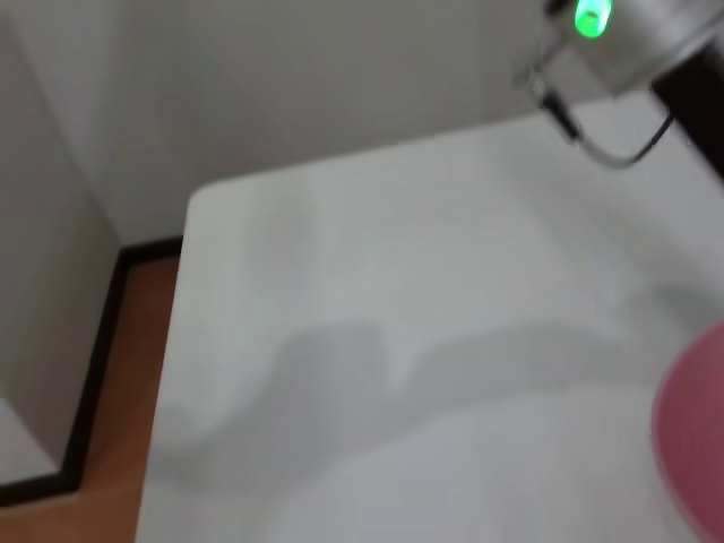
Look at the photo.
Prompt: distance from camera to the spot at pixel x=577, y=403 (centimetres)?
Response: 41.8 cm.

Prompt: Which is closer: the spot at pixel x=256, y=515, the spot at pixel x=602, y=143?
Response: The spot at pixel x=256, y=515.

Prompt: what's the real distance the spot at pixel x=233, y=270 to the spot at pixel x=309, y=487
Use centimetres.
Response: 23.4 cm.

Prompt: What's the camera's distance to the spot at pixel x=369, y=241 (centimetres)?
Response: 58.4 cm.

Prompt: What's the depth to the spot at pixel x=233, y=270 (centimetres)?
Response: 58.2 cm.

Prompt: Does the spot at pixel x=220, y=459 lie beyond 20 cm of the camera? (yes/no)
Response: Yes.

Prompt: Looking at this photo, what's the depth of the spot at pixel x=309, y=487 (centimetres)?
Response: 40.3 cm.

